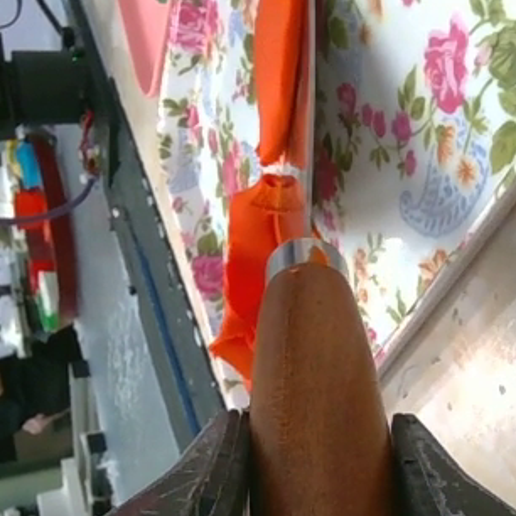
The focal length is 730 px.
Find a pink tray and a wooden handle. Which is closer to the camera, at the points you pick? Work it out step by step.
Pink tray: pixel (142, 10), depth ≈ 42.5 cm
Wooden handle: pixel (326, 491), depth ≈ 11.4 cm
Depths: 11.4 < 42.5
Closer to the camera: wooden handle
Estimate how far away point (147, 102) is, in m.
0.486
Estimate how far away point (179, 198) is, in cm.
39.2
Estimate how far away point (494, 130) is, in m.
0.163
